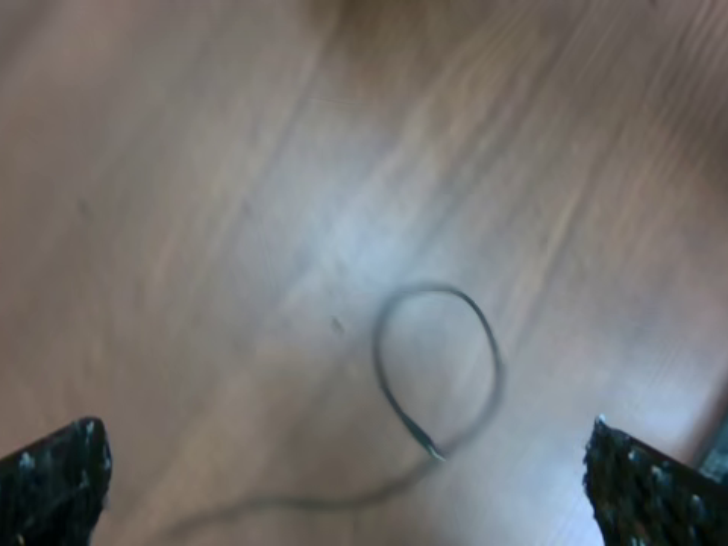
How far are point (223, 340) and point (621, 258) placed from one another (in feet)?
1.205

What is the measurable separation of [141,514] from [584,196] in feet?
1.612

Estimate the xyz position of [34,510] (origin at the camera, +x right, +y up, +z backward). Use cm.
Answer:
(-5.0, -3.6, -7.3)

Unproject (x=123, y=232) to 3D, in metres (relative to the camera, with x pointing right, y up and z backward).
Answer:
(-0.227, 0.038, -0.460)

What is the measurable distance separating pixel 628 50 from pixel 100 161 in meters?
0.515

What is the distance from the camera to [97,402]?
1.451ft

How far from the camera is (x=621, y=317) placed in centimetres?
44.1

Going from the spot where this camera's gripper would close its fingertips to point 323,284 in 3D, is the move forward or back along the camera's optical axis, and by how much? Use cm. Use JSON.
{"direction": "forward", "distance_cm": 35.5}

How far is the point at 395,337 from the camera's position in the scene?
44.3 centimetres

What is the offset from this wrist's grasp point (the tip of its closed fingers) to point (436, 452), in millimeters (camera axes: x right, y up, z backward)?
(66, -123, -336)

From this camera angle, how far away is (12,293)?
0.455m

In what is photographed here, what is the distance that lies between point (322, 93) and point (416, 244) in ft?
0.562

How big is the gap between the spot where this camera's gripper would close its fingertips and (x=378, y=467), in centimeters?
36.3

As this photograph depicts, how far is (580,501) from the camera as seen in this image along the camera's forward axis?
426 millimetres

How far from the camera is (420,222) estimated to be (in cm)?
45.5

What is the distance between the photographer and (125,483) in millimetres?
434

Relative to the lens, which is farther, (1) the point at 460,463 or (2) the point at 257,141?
(2) the point at 257,141

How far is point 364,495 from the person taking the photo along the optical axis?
0.429m

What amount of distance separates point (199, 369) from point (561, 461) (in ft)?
1.085

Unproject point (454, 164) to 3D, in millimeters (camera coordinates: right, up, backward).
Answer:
(84, 101, -460)

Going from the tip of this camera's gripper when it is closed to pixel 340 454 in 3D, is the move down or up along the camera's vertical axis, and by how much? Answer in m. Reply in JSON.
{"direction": "down", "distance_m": 0.126}

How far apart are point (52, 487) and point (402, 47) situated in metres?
0.478

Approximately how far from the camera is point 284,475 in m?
0.432

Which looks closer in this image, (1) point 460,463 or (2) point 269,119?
(1) point 460,463

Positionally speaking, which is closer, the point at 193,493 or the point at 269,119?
the point at 193,493
